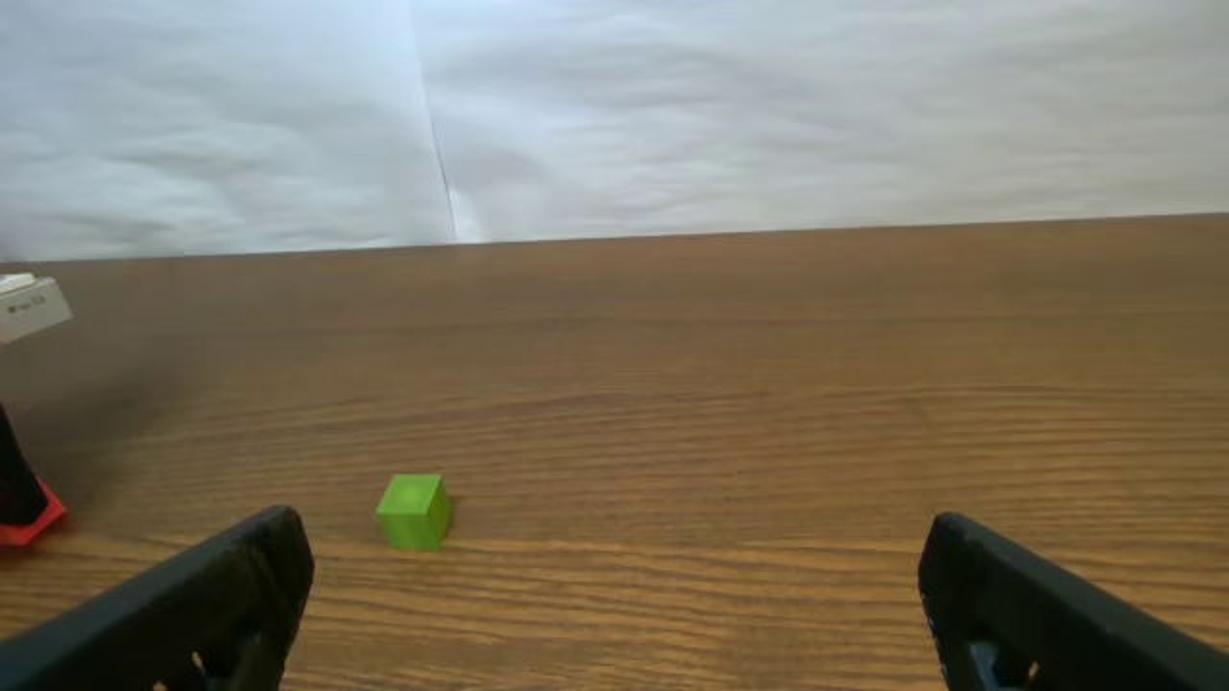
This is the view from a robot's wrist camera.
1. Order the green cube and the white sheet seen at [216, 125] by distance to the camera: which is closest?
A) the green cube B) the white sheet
A
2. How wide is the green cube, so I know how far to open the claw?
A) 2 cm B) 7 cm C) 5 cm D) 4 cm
D
